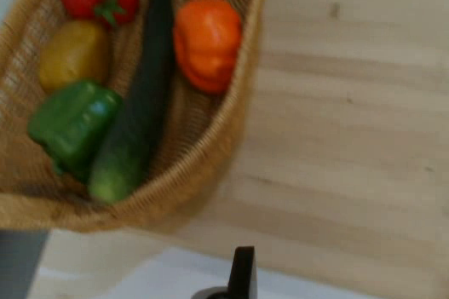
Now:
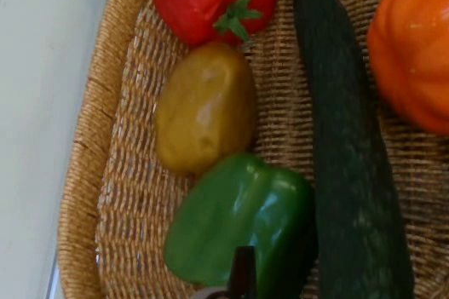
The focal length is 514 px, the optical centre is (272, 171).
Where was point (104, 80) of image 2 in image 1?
[12, 26]
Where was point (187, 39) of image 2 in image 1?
[73, 14]
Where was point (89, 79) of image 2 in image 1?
[3, 23]
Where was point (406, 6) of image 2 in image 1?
[189, 13]
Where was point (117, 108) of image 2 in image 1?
[17, 47]
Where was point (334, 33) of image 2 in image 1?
[162, 28]
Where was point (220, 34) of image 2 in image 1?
[95, 16]
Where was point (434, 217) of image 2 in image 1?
[195, 137]
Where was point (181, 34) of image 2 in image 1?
[70, 10]
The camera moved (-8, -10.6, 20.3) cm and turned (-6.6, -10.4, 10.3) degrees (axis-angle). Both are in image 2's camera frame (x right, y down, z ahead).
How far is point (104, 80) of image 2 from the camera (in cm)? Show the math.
Same point in image 1: (12, 26)
Lens distortion: small
Corrected for the turn = (12, 26) rotated by (6.6, 10.4, -10.3) degrees = (88, 13)
Disparity in y = 13 - 80 = -67 px
Pixels from centre = 13 - 171 = -158 px
Depth = (focal length · move down - pixels from centre · move ahead) / disparity = (514 · (-10.6) - (-158) · 20.3) / (-67) = (-5448.4 - (-3207.4)) / (-67) = -2241 / (-67) = 33.4 cm
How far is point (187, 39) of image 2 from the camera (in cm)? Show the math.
Same point in image 1: (73, 14)
Lens distortion: small
Corrected for the turn = (73, 14) rotated by (6.6, 10.4, -10.3) degrees = (139, -12)
Disparity in y = -12 - 39 = -51 px
Pixels from centre = -12 - 171 = -183 px
Depth = (focal length · move down - pixels from centre · move ahead) / disparity = (514 · (-10.6) - (-183) · 20.3) / (-51) = (-5448.4 - (-3714.9)) / (-51) = -1733.5 / (-51) = 34.0 cm
